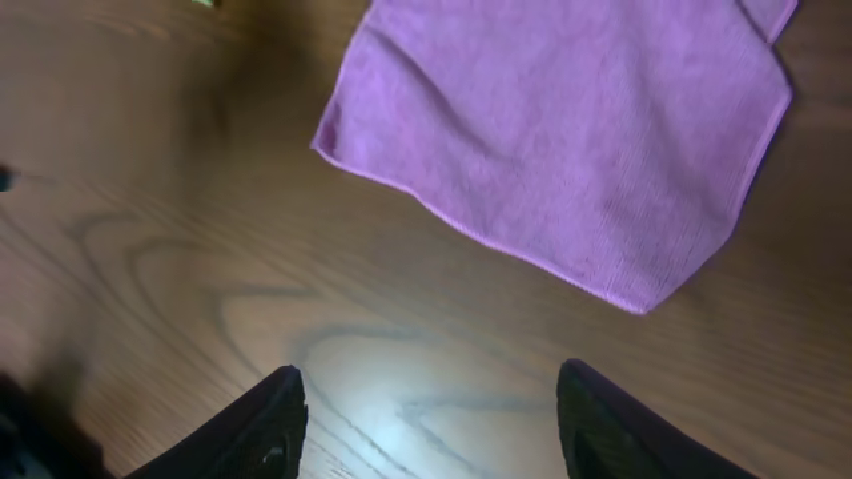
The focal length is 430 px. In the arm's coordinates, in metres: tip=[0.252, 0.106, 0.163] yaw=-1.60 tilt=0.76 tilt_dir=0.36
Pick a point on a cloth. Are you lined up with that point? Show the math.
Cloth: at (569, 119)
Going straight down, the gripper lands at: (524, 371)
Offset right in the image ≈ 0.037 m
Offset up in the image ≈ 0.155 m
Image right, in the arm's axes = (cos(yaw), sin(yaw)) = (cos(-1.60), sin(-1.60)) = (-0.029, -1.000)
Image up, in the arm's axes = (-sin(yaw), cos(yaw)) = (1.000, -0.029)
Move = offset right × image right + offset up × image up = 0.037 × (-0.029, -1.000) + 0.155 × (1.000, -0.029) = (0.154, -0.041) m
New position = tip + move = (0.252, 0.106) + (0.154, -0.041) = (0.406, 0.065) m
Length of the move = √(0.154² + (-0.041)²) = 0.159 m
Lined up (within 0.02 m)? 0.159 ≥ 0.02, so no
